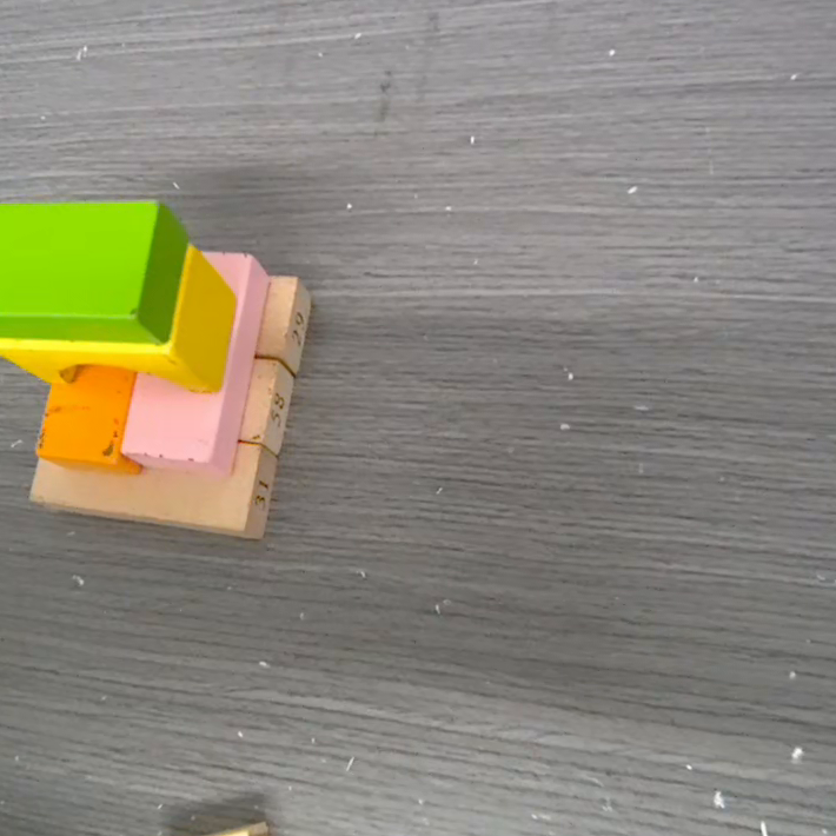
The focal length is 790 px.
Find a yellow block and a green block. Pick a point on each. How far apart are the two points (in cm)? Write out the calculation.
Yellow block: pixel (188, 357), depth ≈ 20.6 cm
Green block: pixel (47, 269), depth ≈ 19.4 cm
Gap in the image plane ≈ 3.6 cm
Depth gap = 20.6 − 19.4 = 1.2 cm
Straight-line distance = √(gap in the image plane² + depth gap²) = √(3.6² + 1.2²) = 3.8 cm
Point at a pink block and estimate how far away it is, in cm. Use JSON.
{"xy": [181, 430], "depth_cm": 22.4}
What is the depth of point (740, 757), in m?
0.20
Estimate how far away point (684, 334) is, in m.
0.23
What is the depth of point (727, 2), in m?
0.25
